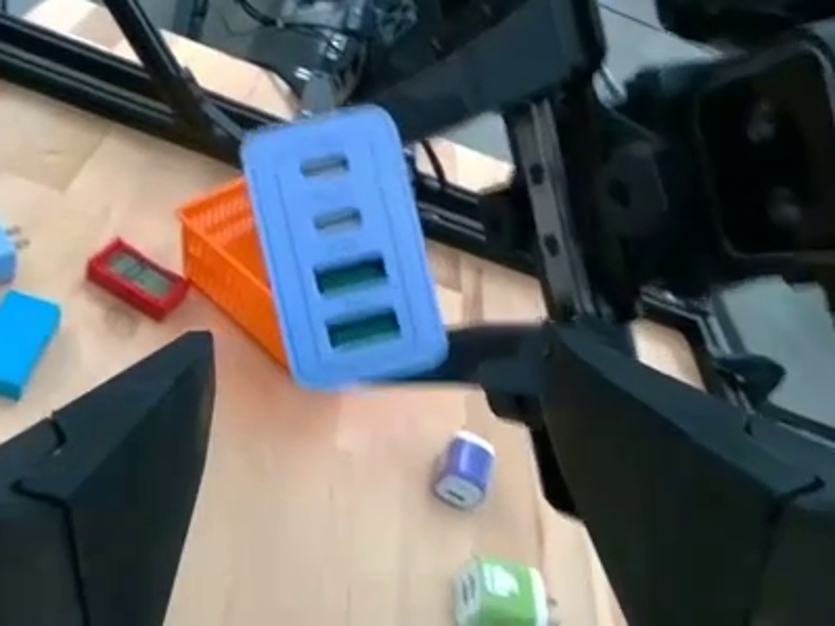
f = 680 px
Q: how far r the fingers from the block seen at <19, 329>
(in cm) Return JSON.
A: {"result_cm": 34.0}
